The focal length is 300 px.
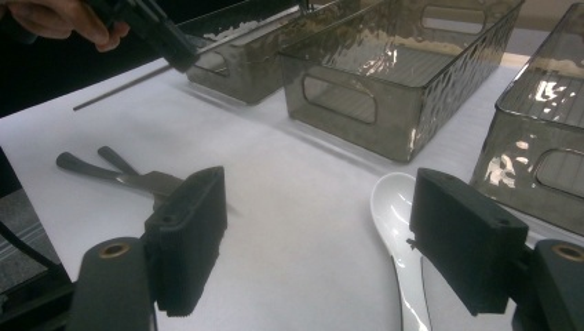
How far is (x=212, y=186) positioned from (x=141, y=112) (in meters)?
0.37

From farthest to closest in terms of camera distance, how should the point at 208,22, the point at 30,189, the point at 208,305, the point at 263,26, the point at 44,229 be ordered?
the point at 263,26 → the point at 208,22 → the point at 30,189 → the point at 44,229 → the point at 208,305

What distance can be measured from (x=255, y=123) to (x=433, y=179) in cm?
27.7

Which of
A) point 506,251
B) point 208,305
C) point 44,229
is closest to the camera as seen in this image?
point 506,251

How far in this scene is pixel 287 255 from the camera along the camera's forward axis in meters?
0.21

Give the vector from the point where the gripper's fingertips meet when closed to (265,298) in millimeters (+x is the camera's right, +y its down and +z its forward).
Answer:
(-26, 79, 80)

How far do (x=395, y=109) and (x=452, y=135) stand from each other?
95mm

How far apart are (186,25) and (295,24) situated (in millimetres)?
157

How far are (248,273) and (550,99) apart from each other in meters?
0.36

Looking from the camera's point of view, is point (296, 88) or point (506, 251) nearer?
point (506, 251)

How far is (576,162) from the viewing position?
0.812 ft

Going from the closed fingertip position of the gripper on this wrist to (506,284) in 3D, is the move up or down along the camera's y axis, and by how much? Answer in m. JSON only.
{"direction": "down", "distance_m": 0.022}

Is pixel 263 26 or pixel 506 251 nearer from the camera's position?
pixel 506 251

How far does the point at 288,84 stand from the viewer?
317 millimetres

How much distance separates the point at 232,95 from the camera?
396 millimetres

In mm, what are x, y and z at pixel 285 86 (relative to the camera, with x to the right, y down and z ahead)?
(-6, -85, 322)

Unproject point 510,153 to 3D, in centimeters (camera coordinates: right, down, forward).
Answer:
(14.6, -0.8, 19.8)

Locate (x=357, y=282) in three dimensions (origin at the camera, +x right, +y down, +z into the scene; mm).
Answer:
(43, 76, 194)

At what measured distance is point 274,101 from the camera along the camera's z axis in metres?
0.38

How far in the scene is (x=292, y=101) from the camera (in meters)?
0.33

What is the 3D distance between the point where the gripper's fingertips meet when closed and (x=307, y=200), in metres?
0.14

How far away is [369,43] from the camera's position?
0.42 meters

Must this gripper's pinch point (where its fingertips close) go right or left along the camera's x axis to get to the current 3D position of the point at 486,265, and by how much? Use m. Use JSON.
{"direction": "right", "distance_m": 0.037}

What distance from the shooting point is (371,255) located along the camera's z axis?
0.21 m

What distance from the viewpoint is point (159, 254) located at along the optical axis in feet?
0.22

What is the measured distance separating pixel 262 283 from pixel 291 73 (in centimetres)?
20.2
